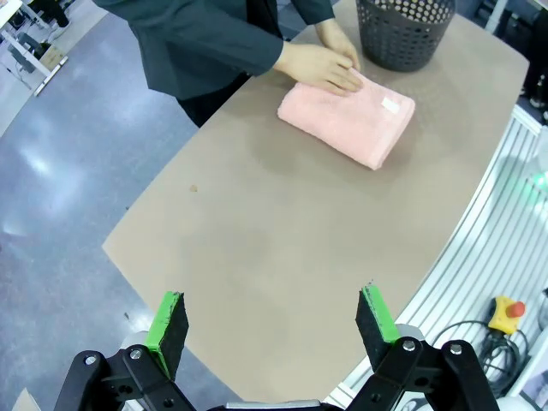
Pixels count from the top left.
If I drew a straight line from the spot at (54, 244) to the spot at (238, 79), how long would it be (m)? Answer in JSON. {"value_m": 1.767}
Given 0.9 m, is the spot at (54, 244) nearer the camera than that? Answer in JSON. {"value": false}
How far is the spot at (76, 44) from the spot at (396, 26) (m)? Answer in JSON. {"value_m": 3.236}
Please report the distance between the lens and the spot at (179, 16). Give it in m. Answer in JSON. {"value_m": 0.466}
From this vantage point, how far off is the spot at (73, 141) (m)? Answer in JSON. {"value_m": 1.955}
How far does the spot at (396, 26) lie from the point of view of this shot (m)? Answer in JSON. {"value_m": 0.529}
For the spot at (76, 44) and the spot at (383, 265), which is farther from the camera? Answer in JSON. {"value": "spot at (76, 44)"}
